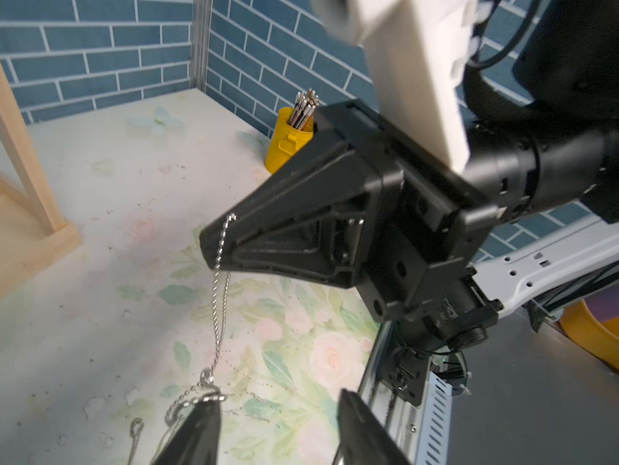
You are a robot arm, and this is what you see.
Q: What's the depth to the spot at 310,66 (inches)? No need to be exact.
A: about 25 inches
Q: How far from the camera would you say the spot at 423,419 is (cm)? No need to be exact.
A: about 38 centimetres
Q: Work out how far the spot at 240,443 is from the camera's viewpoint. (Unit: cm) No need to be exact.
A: about 27 centimetres
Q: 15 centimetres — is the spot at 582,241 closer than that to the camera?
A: no
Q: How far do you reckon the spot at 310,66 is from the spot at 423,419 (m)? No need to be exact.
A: about 0.67 metres
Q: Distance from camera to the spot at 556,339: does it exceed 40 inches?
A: no
